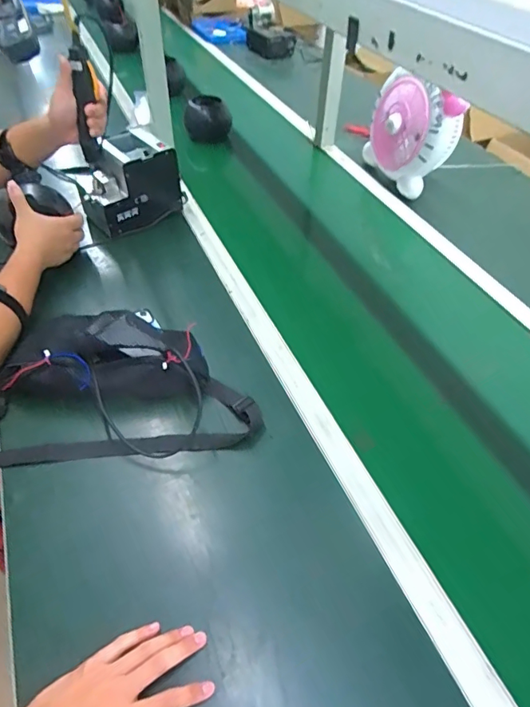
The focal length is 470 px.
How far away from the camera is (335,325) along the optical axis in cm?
129.0

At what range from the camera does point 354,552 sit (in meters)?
0.571

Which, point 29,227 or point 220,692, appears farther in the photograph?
point 29,227

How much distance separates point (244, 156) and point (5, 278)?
0.741 metres

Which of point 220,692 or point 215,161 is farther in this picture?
point 215,161

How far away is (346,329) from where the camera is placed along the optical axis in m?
1.281

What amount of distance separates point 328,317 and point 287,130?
1.944 feet

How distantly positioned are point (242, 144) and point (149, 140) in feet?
1.222

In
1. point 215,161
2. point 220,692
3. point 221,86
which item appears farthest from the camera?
point 221,86

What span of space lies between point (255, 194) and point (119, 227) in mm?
488

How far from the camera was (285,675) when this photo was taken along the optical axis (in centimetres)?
47.7

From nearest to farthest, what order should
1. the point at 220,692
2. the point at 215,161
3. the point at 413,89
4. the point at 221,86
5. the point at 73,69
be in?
the point at 220,692 → the point at 73,69 → the point at 413,89 → the point at 215,161 → the point at 221,86

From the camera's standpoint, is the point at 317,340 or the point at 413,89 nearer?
the point at 413,89

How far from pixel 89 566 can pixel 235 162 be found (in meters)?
1.064

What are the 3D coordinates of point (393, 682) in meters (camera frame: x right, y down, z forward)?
(0.130, 0.335, 0.480)

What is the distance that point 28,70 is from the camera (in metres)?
1.574

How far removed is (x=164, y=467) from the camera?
61.1 cm

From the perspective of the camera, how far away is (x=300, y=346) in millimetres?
1331

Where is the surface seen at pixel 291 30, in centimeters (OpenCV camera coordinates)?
(9.9, -119.6, 174.7)

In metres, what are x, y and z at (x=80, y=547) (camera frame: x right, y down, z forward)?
(-0.213, 0.223, 0.544)

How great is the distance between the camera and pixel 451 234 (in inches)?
41.77

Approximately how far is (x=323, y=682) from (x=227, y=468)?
0.853 feet

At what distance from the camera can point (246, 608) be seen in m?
0.517
